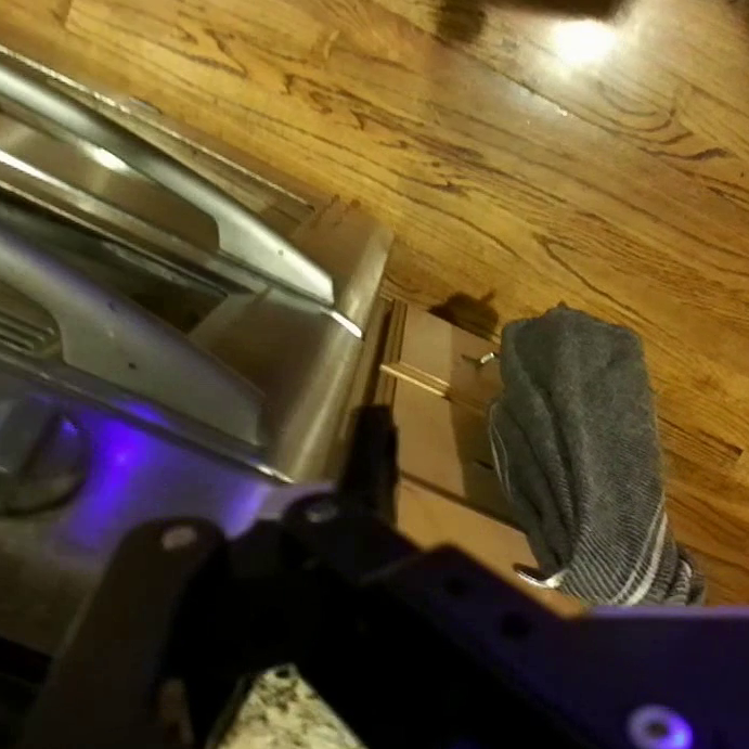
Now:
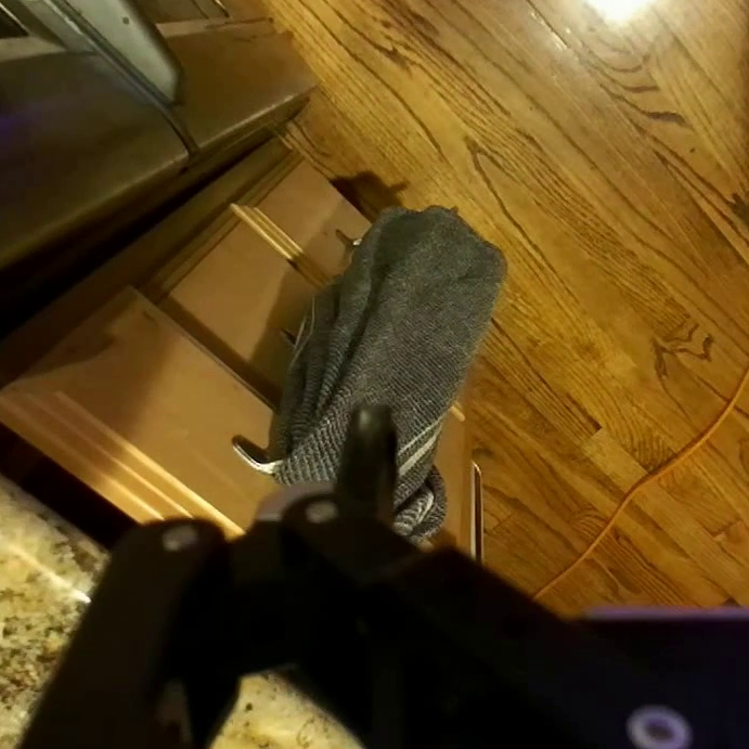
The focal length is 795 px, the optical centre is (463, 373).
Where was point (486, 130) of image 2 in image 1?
[550, 222]
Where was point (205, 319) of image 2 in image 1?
[420, 473]
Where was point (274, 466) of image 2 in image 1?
[557, 579]
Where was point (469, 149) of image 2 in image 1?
[540, 242]
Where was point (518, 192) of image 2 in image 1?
[596, 265]
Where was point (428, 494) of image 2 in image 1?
[684, 563]
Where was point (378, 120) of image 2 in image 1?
[453, 247]
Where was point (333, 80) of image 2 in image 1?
[404, 227]
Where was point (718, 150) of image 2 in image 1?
out of view
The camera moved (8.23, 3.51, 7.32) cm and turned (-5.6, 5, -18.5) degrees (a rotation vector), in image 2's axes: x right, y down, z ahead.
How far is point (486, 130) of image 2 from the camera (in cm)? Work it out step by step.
In image 1: (550, 222)
Lens distortion: small
Corrected for the turn = (550, 222) rotated by (5.6, -5, 18.5) degrees = (539, 168)
Parallax in x = 539 - 486 = 53 px
Pixels from centre = 539 - 463 = 76 px
Depth = (focal length * move right - pixels from centre * move ahead) / parallax = (795 * 8.23 - 76 * 7.32) / 53 = (6542.85 - 556.32) / 53 = 5986.53 / 53 = 113.0 cm
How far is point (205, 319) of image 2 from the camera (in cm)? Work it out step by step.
In image 1: (420, 473)
Lens distortion: small
Corrected for the turn = (420, 473) rotated by (5.6, -5, 18.5) degrees = (334, 367)
Parallax in x = 334 - 205 = 129 px
Pixels from centre = 334 - 463 = -129 px
Depth = (focal length * move right - pixels from centre * move ahead) / parallax = (795 * 8.23 - (-129) * 7.32) / 129 = (6542.85 - (-944.28)) / 129 = 7487.13 / 129 = 58.0 cm
